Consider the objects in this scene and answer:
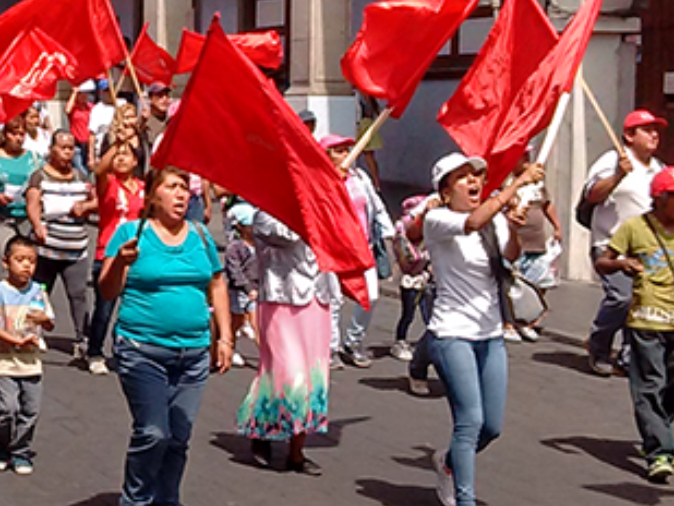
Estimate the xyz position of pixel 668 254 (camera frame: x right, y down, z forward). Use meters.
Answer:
(1.66, 0.01, 9.01)

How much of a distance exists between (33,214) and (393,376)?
2566mm

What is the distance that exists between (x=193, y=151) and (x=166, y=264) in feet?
1.54

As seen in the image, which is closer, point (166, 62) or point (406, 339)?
point (406, 339)

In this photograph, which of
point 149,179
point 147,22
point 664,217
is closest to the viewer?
point 149,179

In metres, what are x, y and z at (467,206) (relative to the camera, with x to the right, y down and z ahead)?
(0.57, -0.20, 7.77)

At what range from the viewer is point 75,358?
1181 cm

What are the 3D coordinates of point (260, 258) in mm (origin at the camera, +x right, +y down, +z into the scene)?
(-380, 27, 8867)

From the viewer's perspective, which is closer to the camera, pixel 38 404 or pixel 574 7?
pixel 38 404

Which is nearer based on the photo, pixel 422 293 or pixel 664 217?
pixel 664 217

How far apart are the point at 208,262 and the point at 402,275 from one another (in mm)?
4906

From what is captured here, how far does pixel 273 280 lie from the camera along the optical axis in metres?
8.78

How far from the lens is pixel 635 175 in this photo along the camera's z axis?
448 inches

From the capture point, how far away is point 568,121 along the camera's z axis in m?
16.3

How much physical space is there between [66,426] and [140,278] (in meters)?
2.73

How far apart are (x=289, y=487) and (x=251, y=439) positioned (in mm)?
454

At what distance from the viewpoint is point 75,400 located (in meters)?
10.4

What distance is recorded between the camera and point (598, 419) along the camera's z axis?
1032cm

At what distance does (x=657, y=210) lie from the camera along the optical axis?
9163mm

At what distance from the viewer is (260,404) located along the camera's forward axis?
8676 mm

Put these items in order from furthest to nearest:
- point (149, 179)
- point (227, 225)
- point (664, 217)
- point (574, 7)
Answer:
point (574, 7) > point (227, 225) > point (664, 217) > point (149, 179)

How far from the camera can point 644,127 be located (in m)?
11.3

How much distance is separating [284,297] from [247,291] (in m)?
1.84
